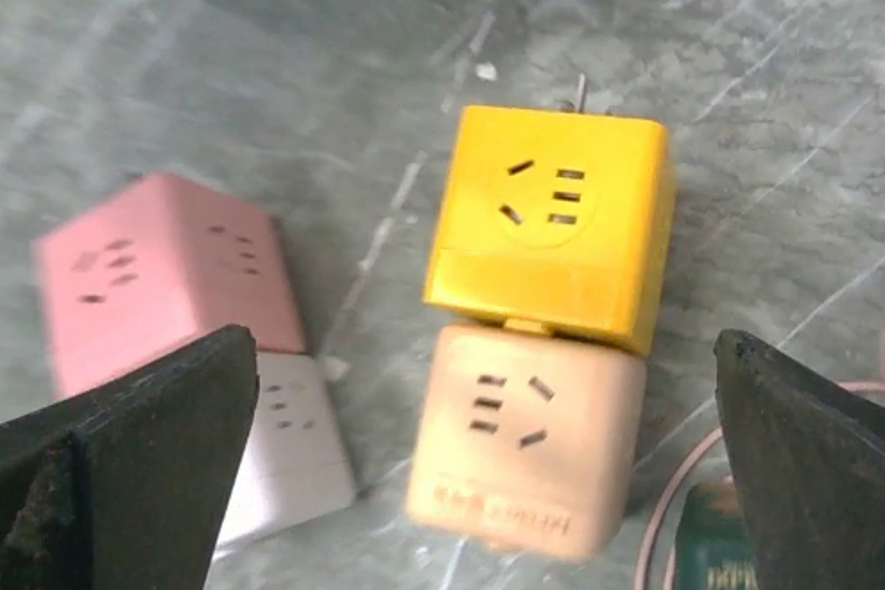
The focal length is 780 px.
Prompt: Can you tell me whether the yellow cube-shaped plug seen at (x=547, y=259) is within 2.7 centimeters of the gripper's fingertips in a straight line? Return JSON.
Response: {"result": false}

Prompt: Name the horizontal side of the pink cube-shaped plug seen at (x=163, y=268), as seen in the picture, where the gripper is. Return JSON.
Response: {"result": "right"}

